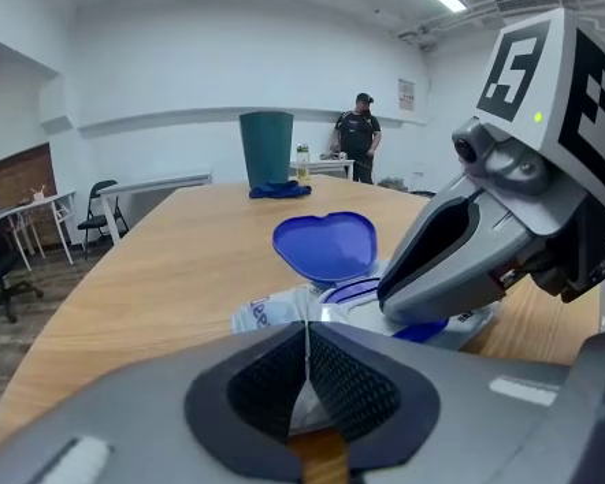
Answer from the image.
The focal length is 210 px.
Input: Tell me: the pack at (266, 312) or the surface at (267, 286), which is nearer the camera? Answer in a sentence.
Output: It's the pack at (266, 312).
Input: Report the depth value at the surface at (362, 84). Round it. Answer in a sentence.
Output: I'd estimate 257 cm.
